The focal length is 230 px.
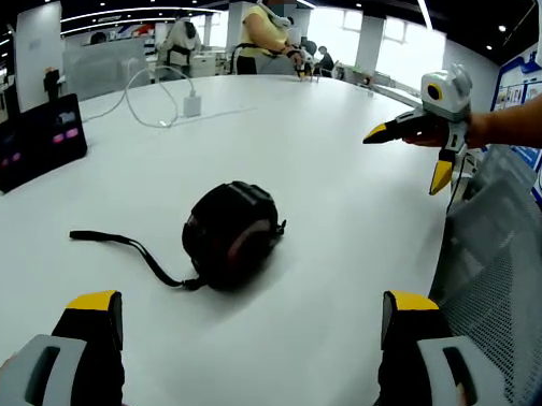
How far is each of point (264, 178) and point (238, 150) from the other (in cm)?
10.1

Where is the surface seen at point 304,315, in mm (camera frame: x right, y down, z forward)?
(33, 107, 195)

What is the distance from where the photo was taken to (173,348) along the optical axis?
0.151m

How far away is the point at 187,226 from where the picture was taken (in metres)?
0.172

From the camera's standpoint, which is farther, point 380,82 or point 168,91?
point 380,82

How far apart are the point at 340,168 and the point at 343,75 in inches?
192.30

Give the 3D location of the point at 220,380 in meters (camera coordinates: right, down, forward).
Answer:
(-0.038, 0.145, 0.138)

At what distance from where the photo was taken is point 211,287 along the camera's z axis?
0.663 feet

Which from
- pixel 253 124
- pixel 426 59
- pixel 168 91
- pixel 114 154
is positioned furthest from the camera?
pixel 426 59

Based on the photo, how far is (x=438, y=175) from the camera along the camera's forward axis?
0.759 feet

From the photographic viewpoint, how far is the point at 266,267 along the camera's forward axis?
0.233m

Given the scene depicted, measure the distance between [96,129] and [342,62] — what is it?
6041mm

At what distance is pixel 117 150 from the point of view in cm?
37.4

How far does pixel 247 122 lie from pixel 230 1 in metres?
6.880

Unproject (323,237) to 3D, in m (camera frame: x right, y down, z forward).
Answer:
(0.065, 0.044, 0.277)

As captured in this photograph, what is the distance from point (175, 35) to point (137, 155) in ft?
8.718

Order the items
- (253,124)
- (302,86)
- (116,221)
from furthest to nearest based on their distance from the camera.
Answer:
(302,86) → (253,124) → (116,221)

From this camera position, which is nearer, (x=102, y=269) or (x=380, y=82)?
(x=102, y=269)

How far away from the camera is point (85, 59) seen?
25.97 inches

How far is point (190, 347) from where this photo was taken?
0.155 m

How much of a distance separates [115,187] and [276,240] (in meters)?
0.256

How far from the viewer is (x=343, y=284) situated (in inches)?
8.91

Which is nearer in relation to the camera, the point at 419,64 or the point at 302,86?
the point at 302,86
